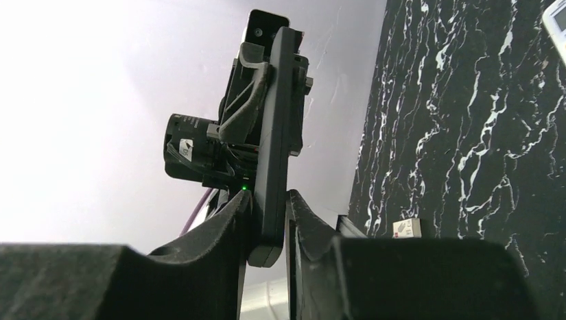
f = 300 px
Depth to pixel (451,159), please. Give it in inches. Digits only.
17.1

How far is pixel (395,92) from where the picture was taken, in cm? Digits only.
62.6

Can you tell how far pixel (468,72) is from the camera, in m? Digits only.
0.428

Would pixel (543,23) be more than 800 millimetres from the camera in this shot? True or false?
false

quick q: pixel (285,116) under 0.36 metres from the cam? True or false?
true

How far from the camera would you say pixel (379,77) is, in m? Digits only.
0.707

